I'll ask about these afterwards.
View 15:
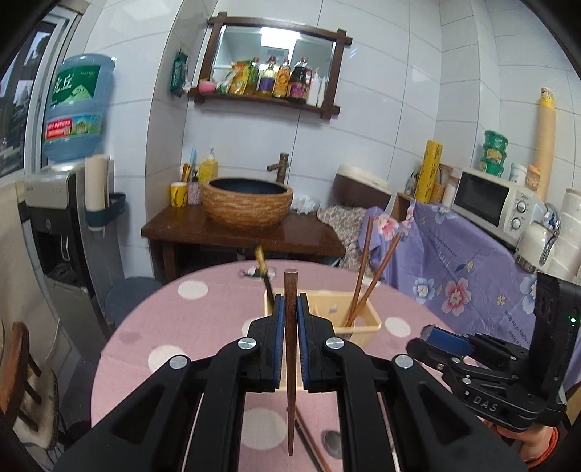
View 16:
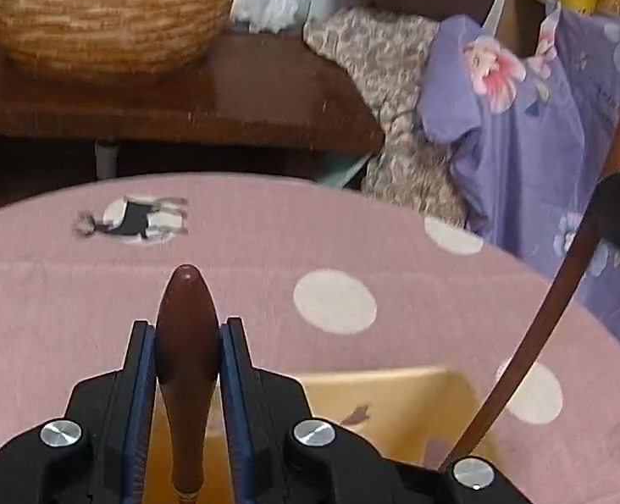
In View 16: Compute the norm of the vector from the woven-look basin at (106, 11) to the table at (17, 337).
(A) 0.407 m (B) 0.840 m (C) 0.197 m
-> (A)
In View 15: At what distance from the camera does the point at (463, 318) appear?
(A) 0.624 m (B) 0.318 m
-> (A)
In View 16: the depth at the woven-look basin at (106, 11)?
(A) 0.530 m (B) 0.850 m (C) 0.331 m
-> (A)
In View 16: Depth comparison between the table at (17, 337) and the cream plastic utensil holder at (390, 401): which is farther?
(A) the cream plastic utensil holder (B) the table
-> (B)
